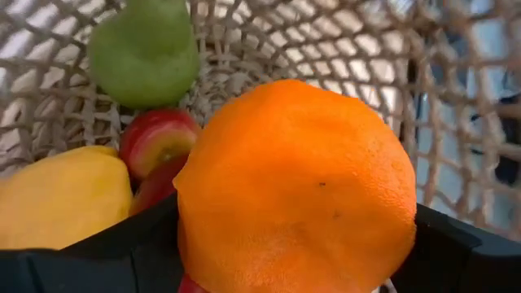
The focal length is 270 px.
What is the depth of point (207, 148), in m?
0.078
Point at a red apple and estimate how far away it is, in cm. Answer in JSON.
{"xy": [159, 138], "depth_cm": 17.6}
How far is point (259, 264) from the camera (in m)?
0.072
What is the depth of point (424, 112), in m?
0.207
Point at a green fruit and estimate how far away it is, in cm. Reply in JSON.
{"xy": [145, 52], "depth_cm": 17.3}
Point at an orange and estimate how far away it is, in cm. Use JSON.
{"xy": [297, 187], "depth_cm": 6.9}
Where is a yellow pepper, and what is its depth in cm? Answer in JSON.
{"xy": [66, 195], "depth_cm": 13.5}
